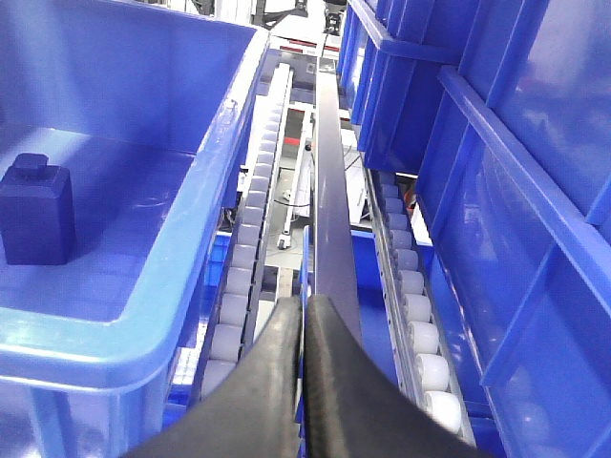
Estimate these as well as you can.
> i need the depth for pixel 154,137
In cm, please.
59.2 cm
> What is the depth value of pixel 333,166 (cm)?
58.0 cm
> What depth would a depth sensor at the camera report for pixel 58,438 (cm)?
17.0 cm
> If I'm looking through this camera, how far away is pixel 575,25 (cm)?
33.0 cm
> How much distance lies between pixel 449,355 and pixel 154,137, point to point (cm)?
42.1 cm
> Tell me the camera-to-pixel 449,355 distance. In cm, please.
40.7 cm
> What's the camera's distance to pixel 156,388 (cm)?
18.2 cm
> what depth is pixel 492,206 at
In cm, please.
41.1 cm
